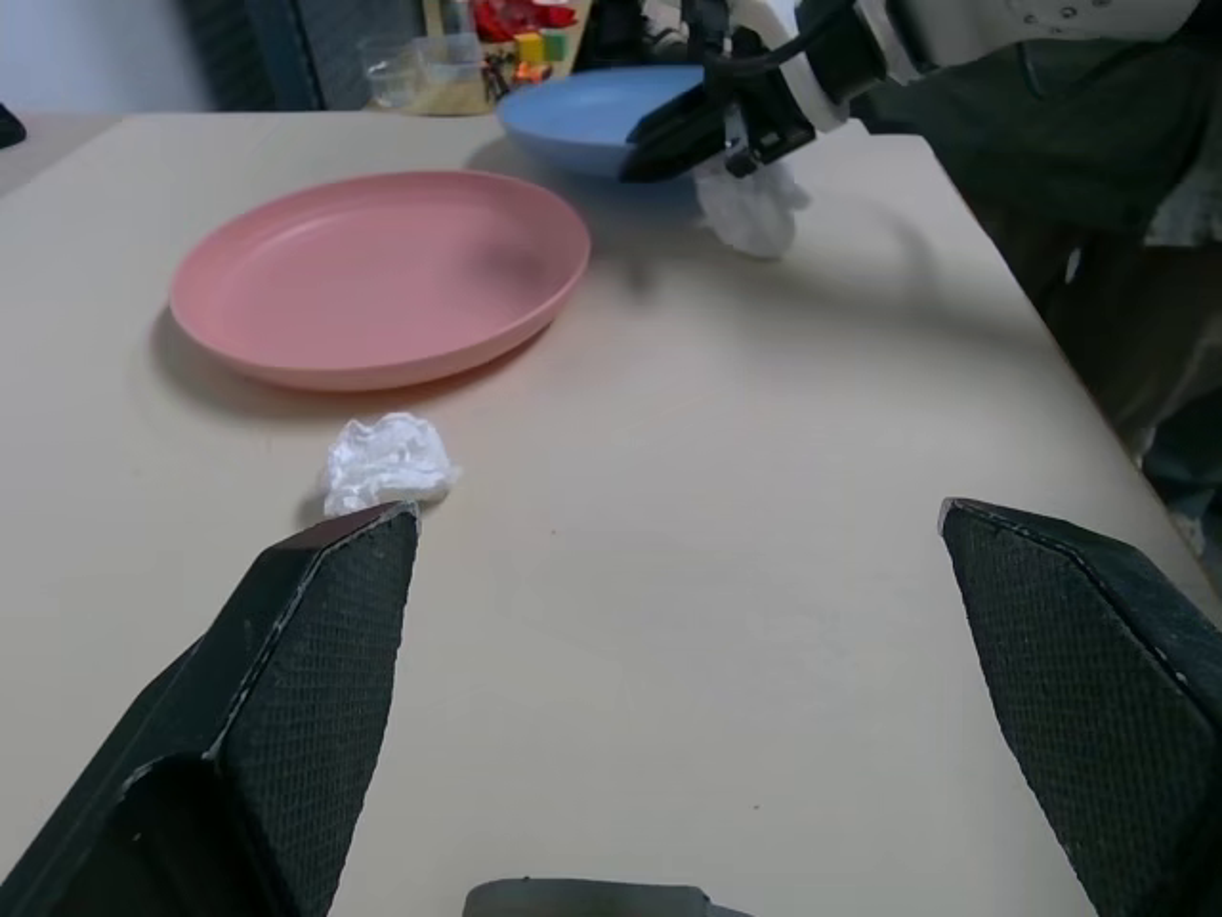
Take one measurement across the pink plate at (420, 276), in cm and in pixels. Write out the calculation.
Physical size ≈ 19.0 cm
Edge pixels: (172, 308), (589, 255)
Size in the image = √((589 - 172)² + (308 - 255)²) = 420 px
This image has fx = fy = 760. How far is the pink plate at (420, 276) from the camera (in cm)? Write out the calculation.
Depth = focal length × physical size / size in the image = 760 × 19.0 / 420 = 34.4 cm
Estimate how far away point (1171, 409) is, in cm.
87.8
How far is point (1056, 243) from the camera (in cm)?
83.5
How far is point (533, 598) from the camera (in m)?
0.239
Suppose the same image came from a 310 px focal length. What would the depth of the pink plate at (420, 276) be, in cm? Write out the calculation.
Depth = focal length × physical size / size in the image = 310 × 19.0 / 420 = 14.0 cm
